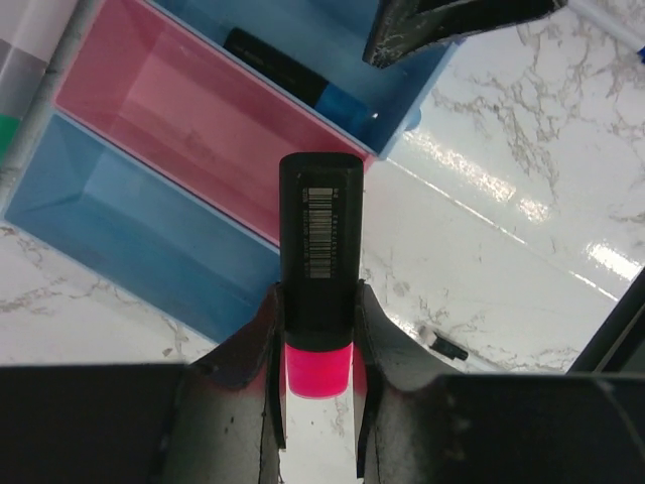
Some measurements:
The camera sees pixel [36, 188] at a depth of 24 centimeters.
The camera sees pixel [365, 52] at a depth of 18 centimeters.
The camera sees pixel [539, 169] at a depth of 31 centimeters.
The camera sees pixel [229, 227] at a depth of 30 centimeters.
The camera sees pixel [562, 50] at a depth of 29 centimeters.
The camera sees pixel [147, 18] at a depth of 23 centimeters.
